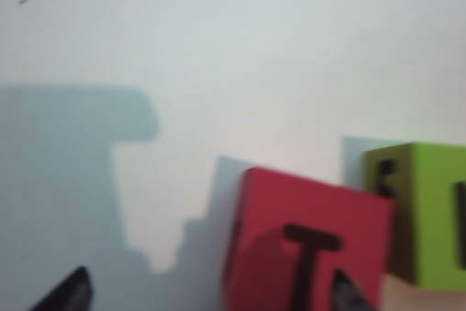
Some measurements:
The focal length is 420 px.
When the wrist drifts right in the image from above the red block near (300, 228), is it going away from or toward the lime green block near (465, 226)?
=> toward
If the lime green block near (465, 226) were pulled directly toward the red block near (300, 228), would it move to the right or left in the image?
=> left
